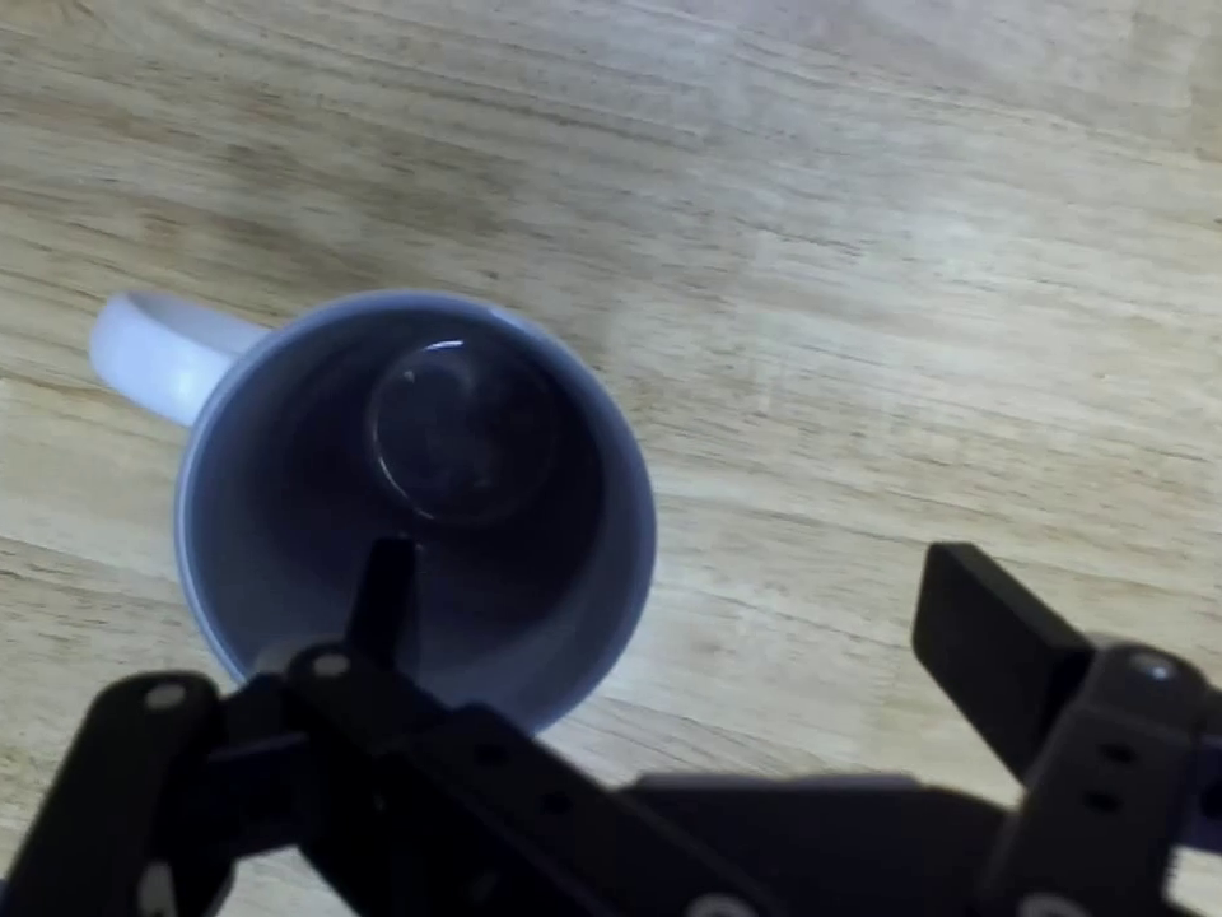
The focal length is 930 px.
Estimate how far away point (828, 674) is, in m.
0.30
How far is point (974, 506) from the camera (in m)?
0.29
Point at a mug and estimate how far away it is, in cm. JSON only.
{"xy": [406, 418], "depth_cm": 27.6}
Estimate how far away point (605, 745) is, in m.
0.31
